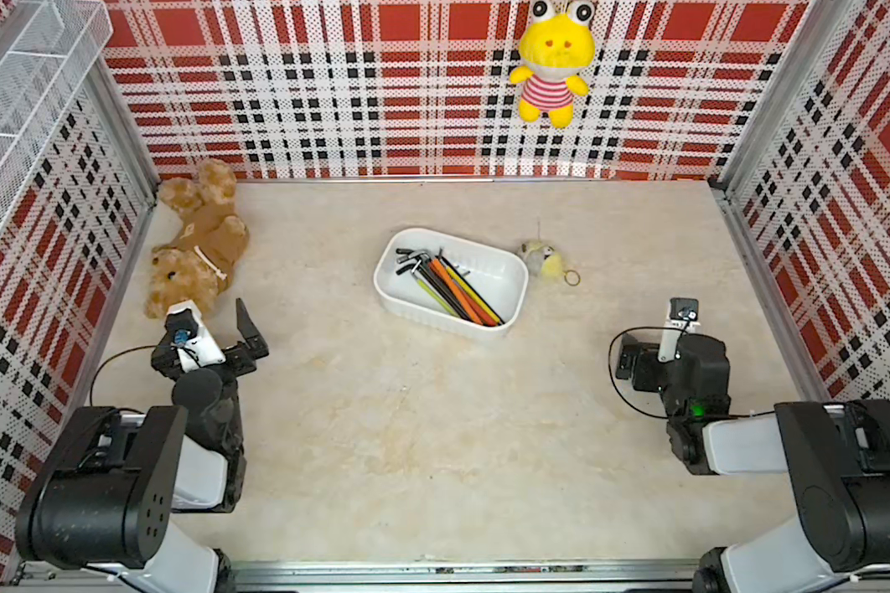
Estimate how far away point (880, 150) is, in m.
0.886
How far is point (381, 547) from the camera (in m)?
0.817
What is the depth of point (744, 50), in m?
1.052
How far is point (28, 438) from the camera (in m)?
0.893
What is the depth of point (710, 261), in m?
1.113
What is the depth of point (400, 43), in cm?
105.0
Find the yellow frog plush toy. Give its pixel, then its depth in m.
(556, 43), 0.930 m
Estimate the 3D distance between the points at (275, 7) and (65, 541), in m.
0.808
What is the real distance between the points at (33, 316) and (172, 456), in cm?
54.5
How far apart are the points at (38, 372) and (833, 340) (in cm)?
124.5
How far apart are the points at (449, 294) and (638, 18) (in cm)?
55.4
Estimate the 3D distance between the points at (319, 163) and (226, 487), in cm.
73.1
